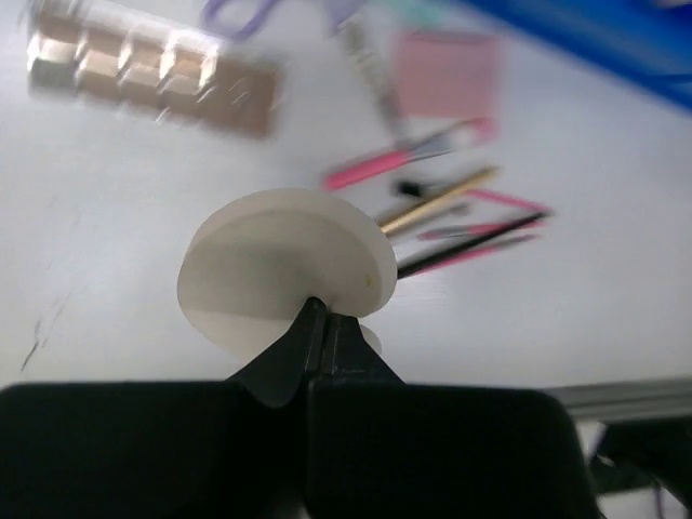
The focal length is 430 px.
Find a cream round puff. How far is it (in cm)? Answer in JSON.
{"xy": [283, 260], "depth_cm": 13.7}
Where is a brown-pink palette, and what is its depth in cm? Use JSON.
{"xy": [151, 72], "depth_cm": 23.9}
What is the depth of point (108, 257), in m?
0.273
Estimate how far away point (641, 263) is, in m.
0.385
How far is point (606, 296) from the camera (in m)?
0.390
